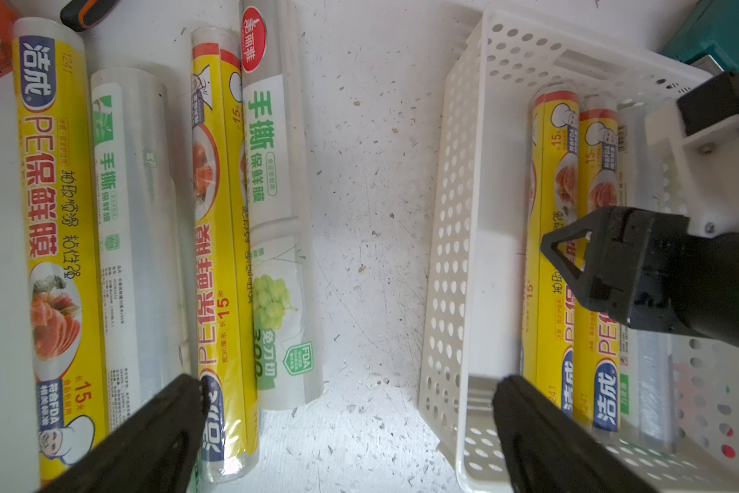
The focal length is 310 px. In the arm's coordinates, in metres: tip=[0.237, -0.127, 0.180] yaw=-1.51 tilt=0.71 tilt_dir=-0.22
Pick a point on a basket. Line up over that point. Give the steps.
Basket: at (527, 50)
Where the gripper would land: (308, 330)
Gap right in the picture ≈ 0.191 m
Gap up in the picture ≈ 0.226 m
Picture right, in the arm's axes = (cos(yaw), sin(yaw)) = (cos(-1.51), sin(-1.51)) = (0.061, -0.998)
Picture up, in the arm's axes = (-sin(yaw), cos(yaw)) = (0.998, 0.061)
Move = gap right · picture right + gap up · picture up = 0.191 · (0.061, -0.998) + 0.226 · (0.998, 0.061) = (0.237, -0.177) m
New position = tip + move = (0.237, -0.127) + (0.237, -0.177) = (0.474, -0.304) m
Distance to move = √(0.237² + (-0.177)²) = 0.296 m
Lined up to begin with (within 0.02 m)? 0.296 ≥ 0.02, so no
